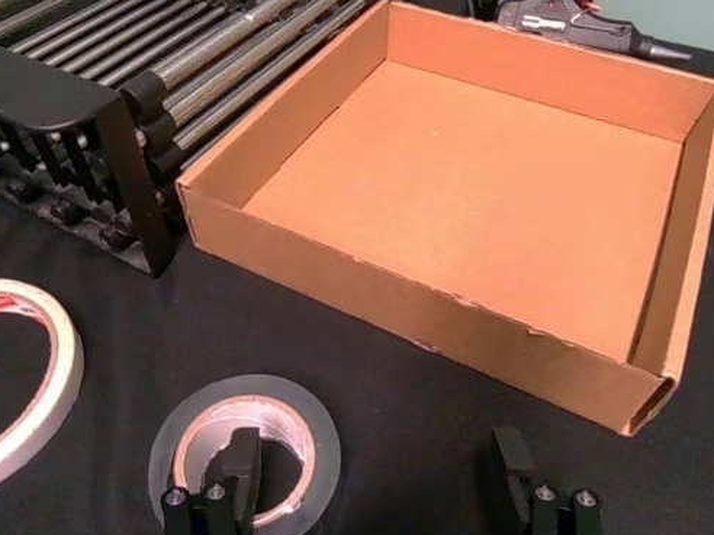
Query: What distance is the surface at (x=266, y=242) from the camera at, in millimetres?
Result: 236 millimetres
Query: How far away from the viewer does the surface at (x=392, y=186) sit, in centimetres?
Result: 29.5 centimetres
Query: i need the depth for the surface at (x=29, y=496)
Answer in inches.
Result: 7.5 inches
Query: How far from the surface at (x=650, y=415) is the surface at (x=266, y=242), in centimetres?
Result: 15.7 centimetres
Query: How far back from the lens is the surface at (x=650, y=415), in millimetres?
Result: 195 millimetres
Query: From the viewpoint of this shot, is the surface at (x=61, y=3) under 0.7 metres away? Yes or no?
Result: Yes
